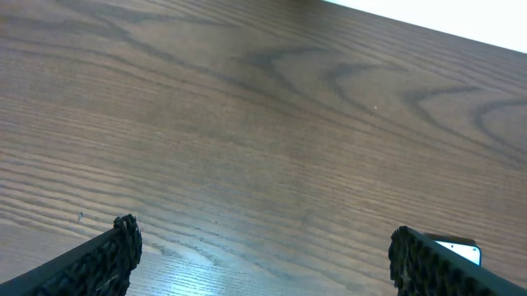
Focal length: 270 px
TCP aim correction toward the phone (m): right by 0.241, down by 0.178
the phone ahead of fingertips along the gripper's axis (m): 0.168
